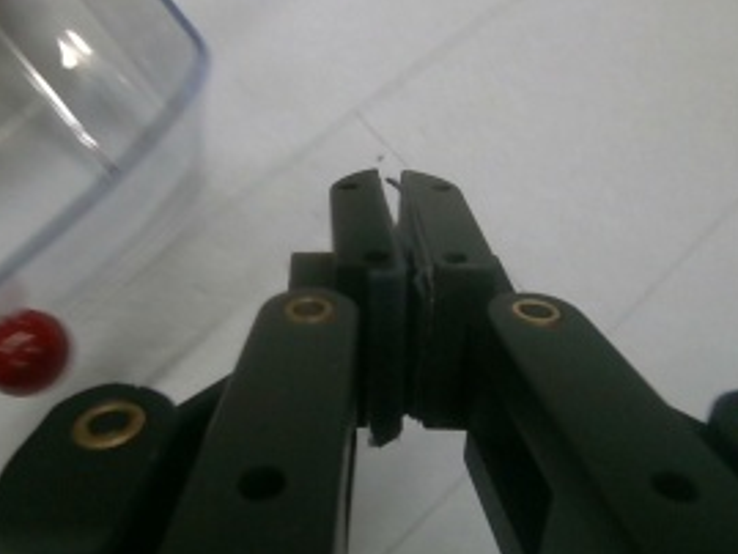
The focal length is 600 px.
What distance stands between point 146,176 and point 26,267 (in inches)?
1.51

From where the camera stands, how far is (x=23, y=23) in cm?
16.7

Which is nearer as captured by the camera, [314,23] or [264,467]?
[264,467]

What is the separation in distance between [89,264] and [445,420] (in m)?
0.10

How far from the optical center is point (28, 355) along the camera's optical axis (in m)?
0.11

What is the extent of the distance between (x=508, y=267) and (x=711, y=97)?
8.9 centimetres

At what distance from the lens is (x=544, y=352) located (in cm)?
7.2

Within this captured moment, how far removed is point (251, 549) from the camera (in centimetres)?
4.7

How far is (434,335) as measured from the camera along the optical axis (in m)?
0.09

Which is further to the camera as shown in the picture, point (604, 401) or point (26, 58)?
point (26, 58)

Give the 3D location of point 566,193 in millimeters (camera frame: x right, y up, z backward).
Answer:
(56, 24, -171)

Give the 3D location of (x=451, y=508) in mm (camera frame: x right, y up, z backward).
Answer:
(20, -56, -143)

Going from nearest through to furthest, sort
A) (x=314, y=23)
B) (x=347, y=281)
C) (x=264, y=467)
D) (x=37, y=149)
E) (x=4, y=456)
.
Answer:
(x=264, y=467) → (x=347, y=281) → (x=4, y=456) → (x=37, y=149) → (x=314, y=23)

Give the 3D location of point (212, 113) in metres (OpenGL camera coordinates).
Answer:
(-0.044, 0.046, -0.167)

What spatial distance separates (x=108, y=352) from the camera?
0.477 ft

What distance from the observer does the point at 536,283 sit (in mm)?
162

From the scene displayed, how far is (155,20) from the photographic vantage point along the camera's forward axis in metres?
0.17

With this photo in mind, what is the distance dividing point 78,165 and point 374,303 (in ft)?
0.36

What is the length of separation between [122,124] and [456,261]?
11.6 cm

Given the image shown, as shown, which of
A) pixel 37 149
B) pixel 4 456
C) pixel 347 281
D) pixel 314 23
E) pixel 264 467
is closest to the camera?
pixel 264 467

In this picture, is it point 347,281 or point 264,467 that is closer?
point 264,467

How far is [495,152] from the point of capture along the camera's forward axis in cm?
17.3

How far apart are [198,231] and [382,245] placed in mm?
80
